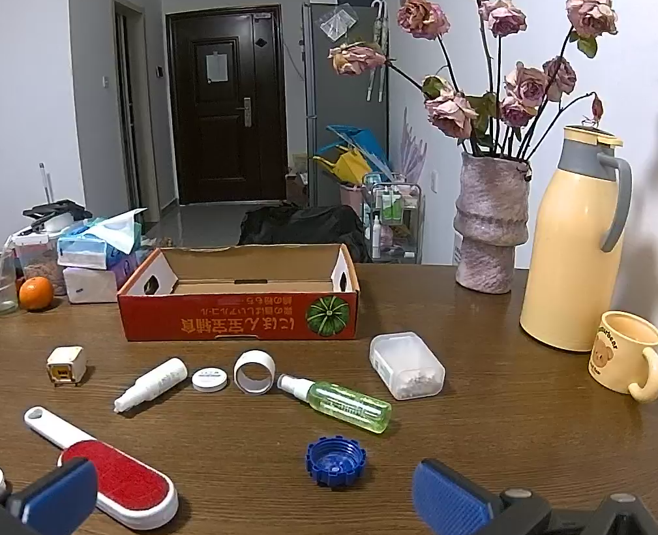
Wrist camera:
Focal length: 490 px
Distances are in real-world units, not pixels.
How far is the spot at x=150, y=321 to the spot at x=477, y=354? 45.0 cm
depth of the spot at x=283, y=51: 466.9 cm
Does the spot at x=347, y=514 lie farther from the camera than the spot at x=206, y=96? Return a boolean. false
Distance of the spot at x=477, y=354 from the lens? 63.6 cm
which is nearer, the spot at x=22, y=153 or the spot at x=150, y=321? the spot at x=150, y=321
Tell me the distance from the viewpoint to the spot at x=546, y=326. 66.1 cm
